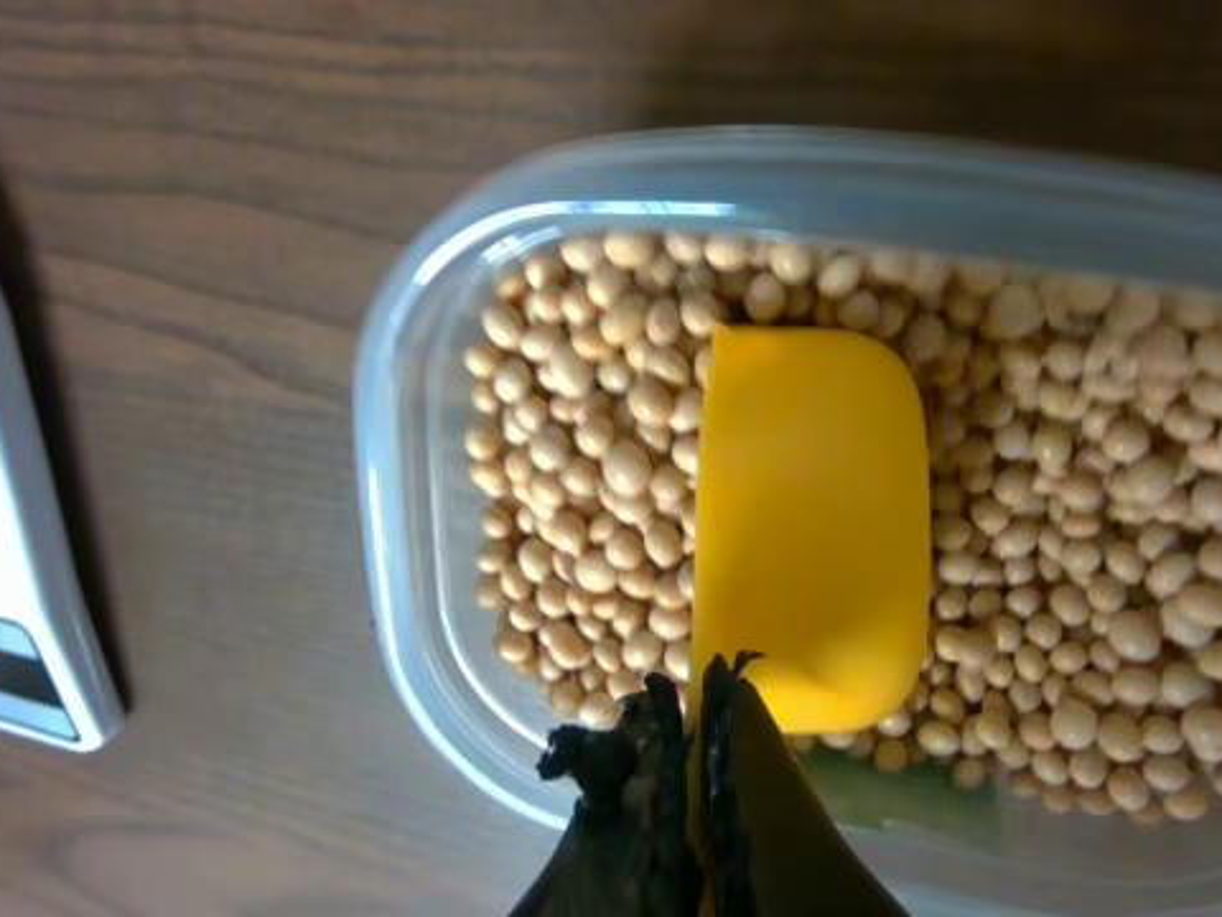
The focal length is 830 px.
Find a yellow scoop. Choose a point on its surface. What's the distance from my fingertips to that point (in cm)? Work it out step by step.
Where the fingertips would meet: at (664, 757), depth ≈ 9.5 cm
Yellow scoop: at (813, 459), depth ≈ 11.4 cm
Ahead = object depth - fingertip depth = 11.4 - 9.5 = 1.9 cm
Right of the fingertips ≈ 2.0 cm
Down from the fingertips ≈ -3.4 cm
Straight-line distance = √(ahead² + right² + down²) = √(1.9² + 2.0² + (-3.4)²) = 4.4 cm
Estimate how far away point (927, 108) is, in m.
0.156
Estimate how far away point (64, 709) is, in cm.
26.8
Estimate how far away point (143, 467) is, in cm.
24.1
